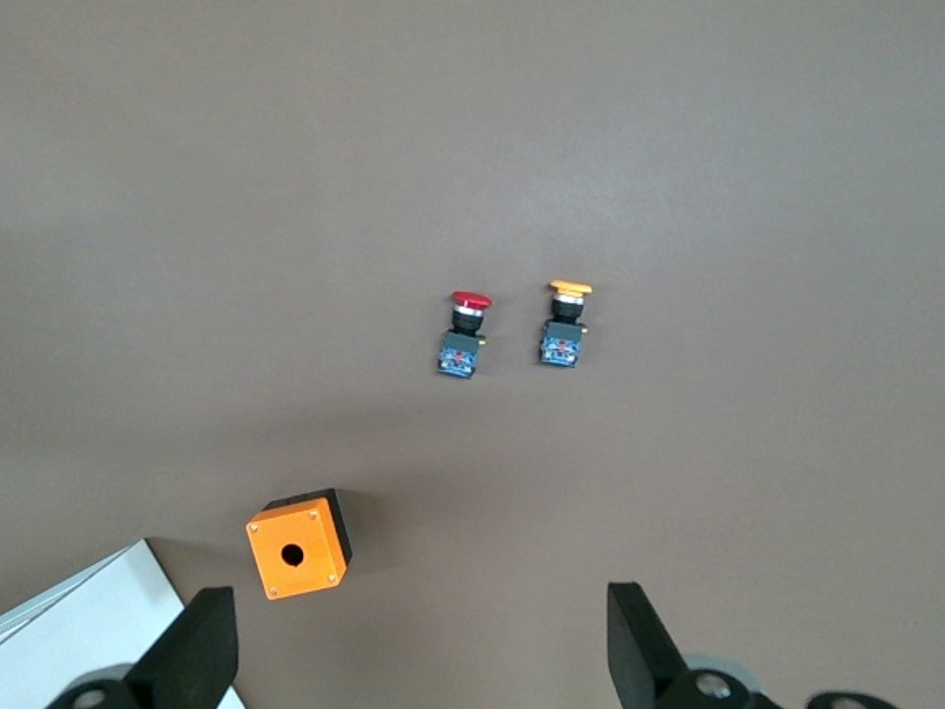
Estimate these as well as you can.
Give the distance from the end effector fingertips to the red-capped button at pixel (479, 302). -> About 17.2 in
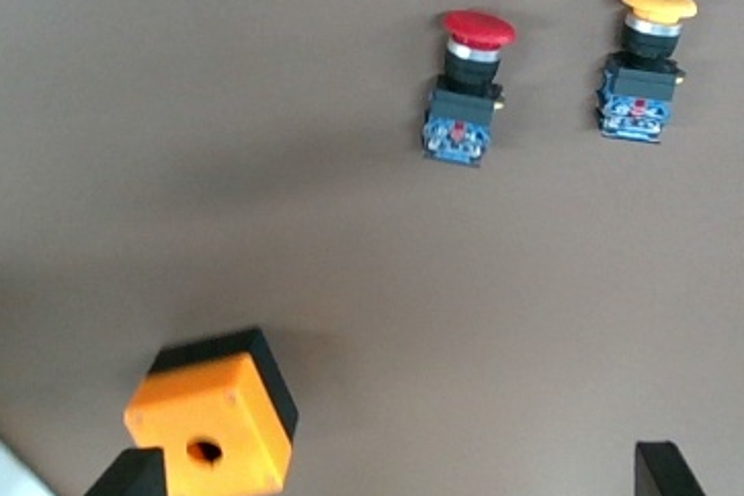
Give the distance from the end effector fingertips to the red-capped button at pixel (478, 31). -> About 10.7 in
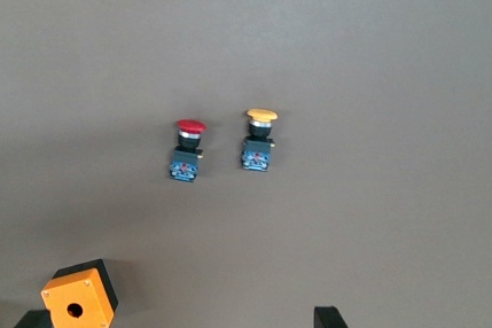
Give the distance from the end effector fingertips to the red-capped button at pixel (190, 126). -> About 16.6 in
